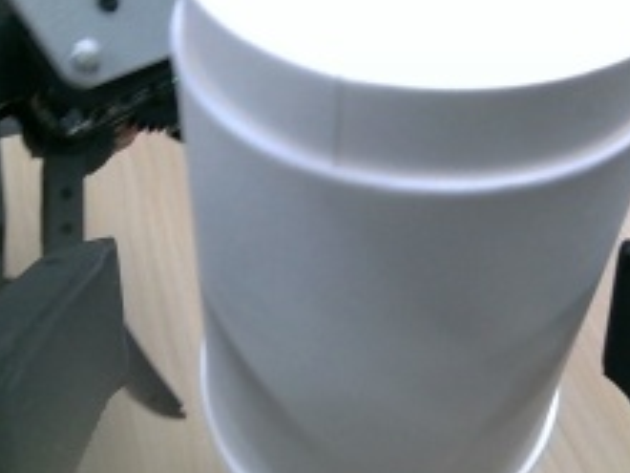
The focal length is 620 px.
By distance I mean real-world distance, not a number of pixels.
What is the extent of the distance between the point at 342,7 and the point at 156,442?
37.5cm

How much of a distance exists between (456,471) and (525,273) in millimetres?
56

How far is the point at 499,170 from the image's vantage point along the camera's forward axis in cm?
7.3

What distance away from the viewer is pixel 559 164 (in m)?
0.075

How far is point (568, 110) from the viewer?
71 mm

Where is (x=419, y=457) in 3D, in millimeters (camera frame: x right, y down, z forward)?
(20, 42, 118)

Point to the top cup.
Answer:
[419, 179]

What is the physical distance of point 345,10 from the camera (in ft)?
0.256

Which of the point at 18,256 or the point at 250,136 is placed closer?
the point at 250,136

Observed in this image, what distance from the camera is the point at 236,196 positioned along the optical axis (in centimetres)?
8.7

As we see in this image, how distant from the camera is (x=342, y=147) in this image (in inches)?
2.91

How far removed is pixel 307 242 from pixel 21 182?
0.523 m

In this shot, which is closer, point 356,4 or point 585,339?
point 356,4

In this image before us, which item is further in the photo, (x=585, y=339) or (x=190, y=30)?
(x=585, y=339)

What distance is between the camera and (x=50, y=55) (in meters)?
0.128

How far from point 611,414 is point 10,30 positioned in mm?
410

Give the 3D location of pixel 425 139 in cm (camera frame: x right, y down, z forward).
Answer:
(1.2, -1.1, 6.9)

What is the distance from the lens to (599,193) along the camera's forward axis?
0.082 meters
